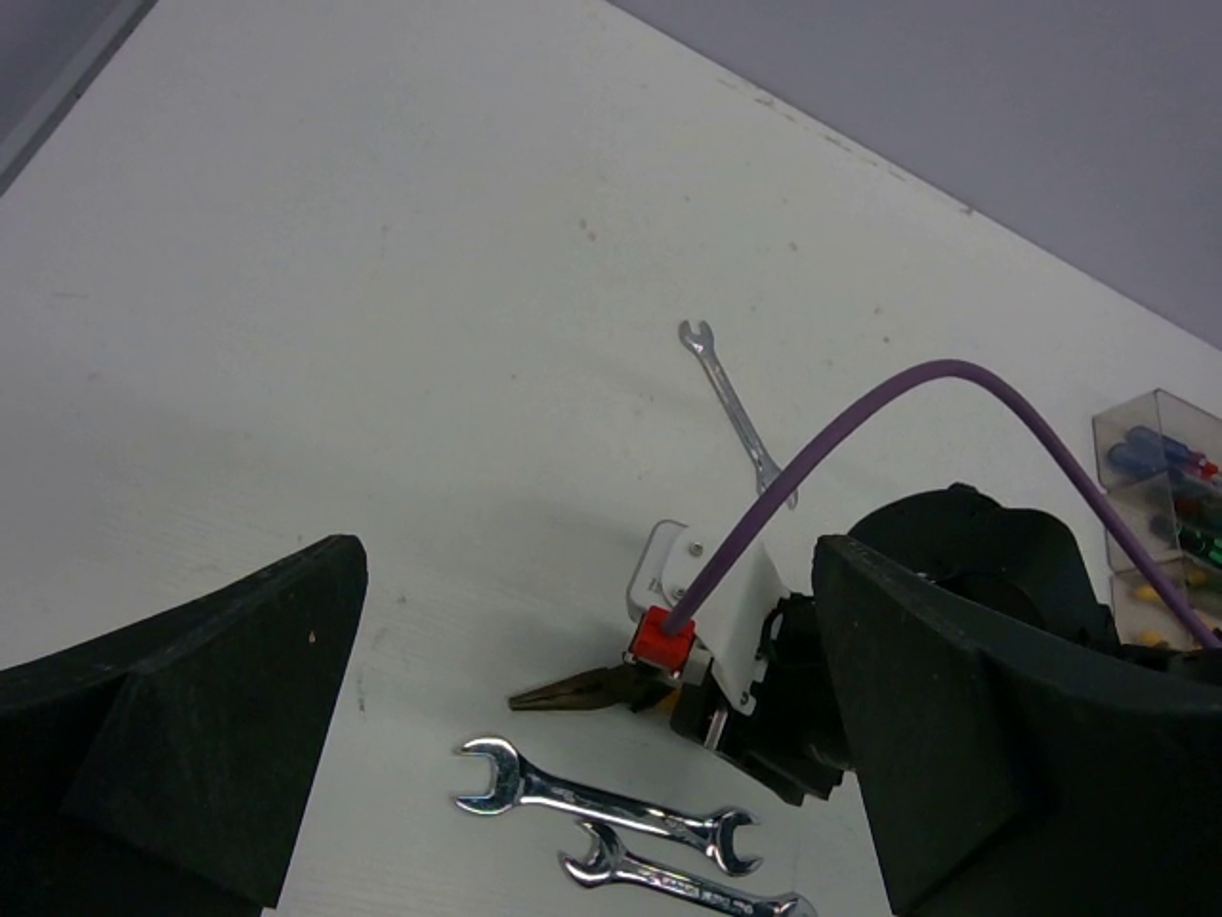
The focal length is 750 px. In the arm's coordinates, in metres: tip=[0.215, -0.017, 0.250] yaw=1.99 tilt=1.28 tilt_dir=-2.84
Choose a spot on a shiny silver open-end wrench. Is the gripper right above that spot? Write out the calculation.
Shiny silver open-end wrench: at (608, 864)
Where the gripper would land: (415, 680)
Offset right in the picture ≈ 0.107 m
Offset up in the picture ≈ -0.090 m
Picture right, in the arm's axes = (cos(yaw), sin(yaw)) = (cos(1.99), sin(1.99)) = (-0.407, 0.913)
Picture up, in the arm's axes = (-sin(yaw), cos(yaw)) = (-0.913, -0.407)
Move = offset right × picture right + offset up × picture up = 0.107 × (-0.407, 0.913) + (-0.090) × (-0.913, -0.407) = (0.039, 0.134) m
New position = tip + move = (0.215, -0.017) + (0.039, 0.134) = (0.254, 0.117) m
Distance to move = √(0.039² + 0.134²) = 0.140 m
Lined up (within 0.02 m)? 0.140 ≥ 0.02, so no
